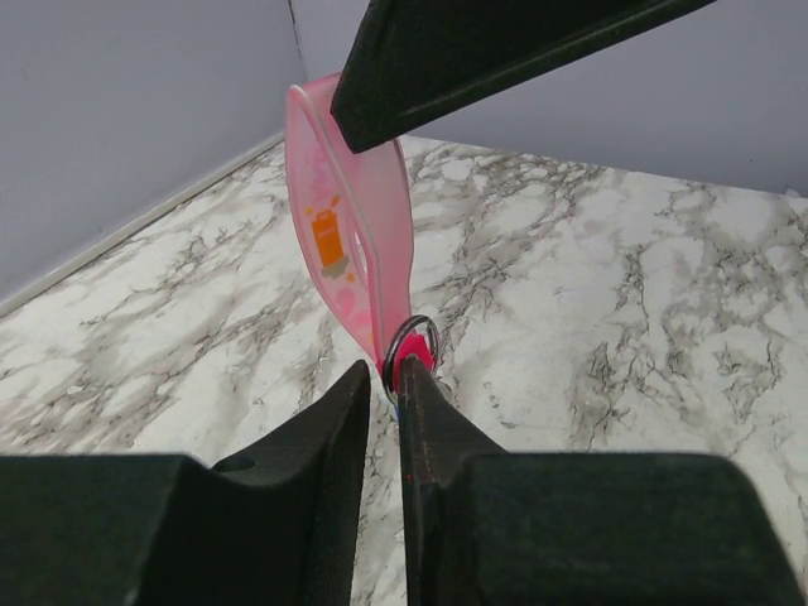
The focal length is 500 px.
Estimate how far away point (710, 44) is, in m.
0.506
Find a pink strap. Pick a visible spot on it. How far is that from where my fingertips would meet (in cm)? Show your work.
Where the fingertips would meet: pixel (384, 371), depth ≈ 14.9 cm
Pink strap: pixel (349, 196), depth ≈ 12.0 cm
Forward = object depth - fingertip depth = 12.0 - 14.9 = -2.9 cm
Right of the fingertips ≈ -0.7 cm
Down from the fingertips ≈ -4.6 cm
Straight-line distance = sqrt(forward^2 + right^2 + down^2) = sqrt((-2.9)^2 + (-0.7)^2 + (-4.6)^2) = 5.5 cm
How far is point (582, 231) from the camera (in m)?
0.494
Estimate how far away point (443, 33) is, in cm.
9.9
